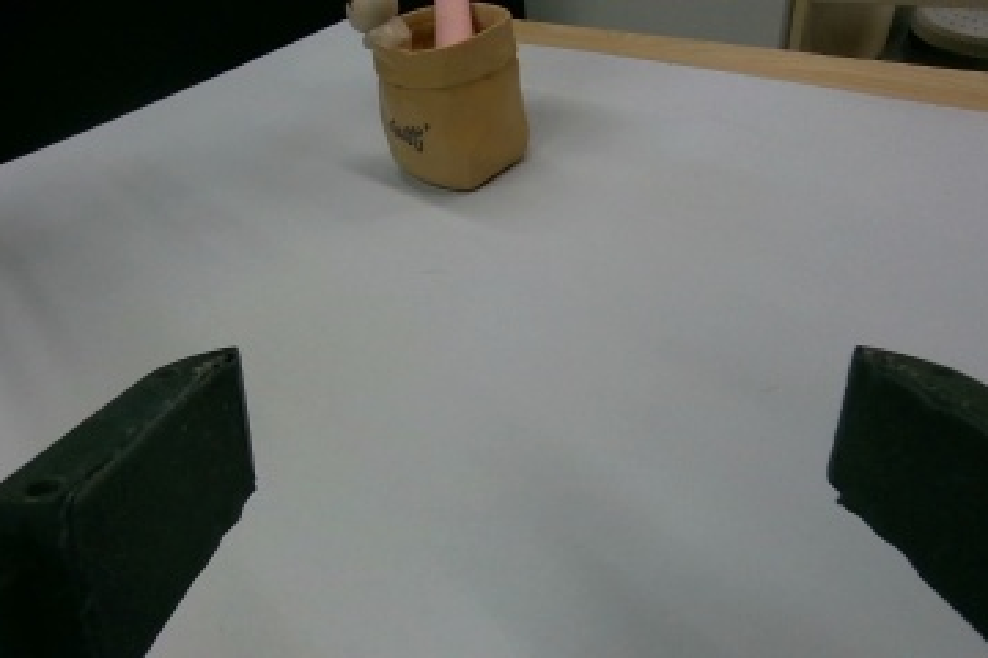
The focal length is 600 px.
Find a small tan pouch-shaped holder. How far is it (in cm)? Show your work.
Position in the image: (448, 94)
Endpoints: (383, 106), (519, 90)
Span in pixels = √((519 - 383)² + (106 - 90)²) = 137 px
Actual span ≈ 7.2 cm
Distance from the camera = focal length × actual span / span in pixels = 600 × 7.2 / 137 = 31.5 cm
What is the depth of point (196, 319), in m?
0.28
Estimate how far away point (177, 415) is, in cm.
7.2
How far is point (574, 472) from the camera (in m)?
0.19
